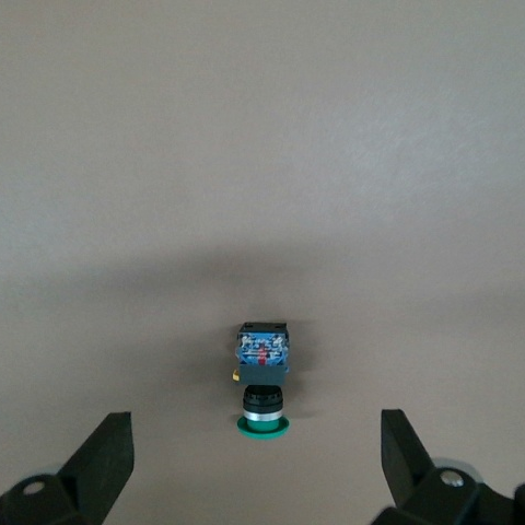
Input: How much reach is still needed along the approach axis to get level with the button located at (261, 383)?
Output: 12.8cm
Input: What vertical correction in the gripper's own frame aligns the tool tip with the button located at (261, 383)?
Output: 3.9cm down
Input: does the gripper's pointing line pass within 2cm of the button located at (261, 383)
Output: no
